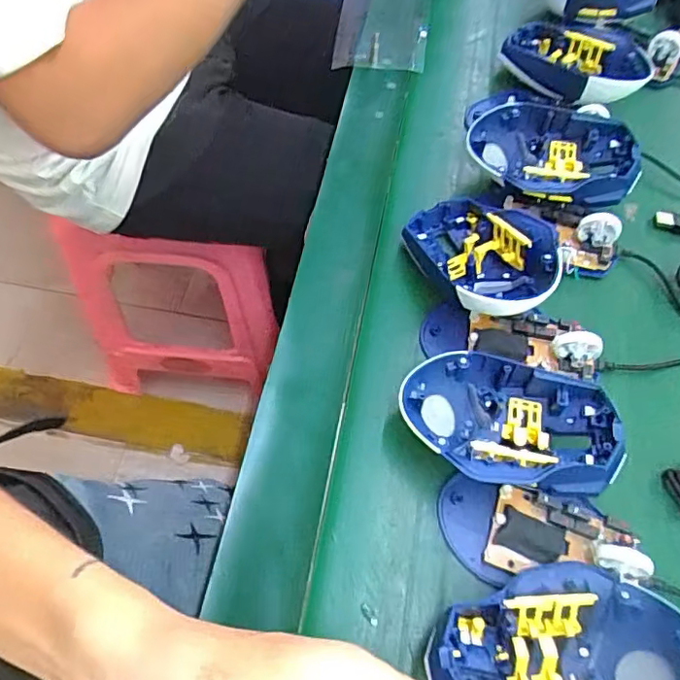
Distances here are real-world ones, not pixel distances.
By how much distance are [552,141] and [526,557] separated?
0.293 metres

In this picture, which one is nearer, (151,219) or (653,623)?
(653,623)

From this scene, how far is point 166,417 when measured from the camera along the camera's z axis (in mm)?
1108

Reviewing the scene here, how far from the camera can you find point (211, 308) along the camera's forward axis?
3.878 feet

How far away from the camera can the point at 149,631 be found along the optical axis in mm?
196

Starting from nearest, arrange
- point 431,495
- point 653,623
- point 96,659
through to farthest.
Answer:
point 96,659 < point 653,623 < point 431,495

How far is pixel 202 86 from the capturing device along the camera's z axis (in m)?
0.663

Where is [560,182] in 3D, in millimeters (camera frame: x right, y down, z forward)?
(151, -108, 389)

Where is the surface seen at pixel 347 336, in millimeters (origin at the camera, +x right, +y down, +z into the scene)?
(5, -2, 367)

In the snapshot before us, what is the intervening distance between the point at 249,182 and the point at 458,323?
0.382m

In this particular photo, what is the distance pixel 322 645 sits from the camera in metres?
0.206

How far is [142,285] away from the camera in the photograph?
119.4 cm

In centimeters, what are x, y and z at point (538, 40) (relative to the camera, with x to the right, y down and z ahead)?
(16.8, -25.3, 47.9)

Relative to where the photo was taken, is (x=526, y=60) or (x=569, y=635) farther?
(x=526, y=60)

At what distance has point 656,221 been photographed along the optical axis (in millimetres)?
415

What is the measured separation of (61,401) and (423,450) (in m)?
0.984

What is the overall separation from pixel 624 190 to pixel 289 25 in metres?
0.494

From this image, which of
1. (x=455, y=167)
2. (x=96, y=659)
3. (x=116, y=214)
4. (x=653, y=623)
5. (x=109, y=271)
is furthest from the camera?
(x=109, y=271)

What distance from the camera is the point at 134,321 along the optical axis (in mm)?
1216

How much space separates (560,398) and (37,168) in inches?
22.58

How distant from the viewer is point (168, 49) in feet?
1.416

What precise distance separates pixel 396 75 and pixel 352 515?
0.374 m

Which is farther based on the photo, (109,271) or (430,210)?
(109,271)
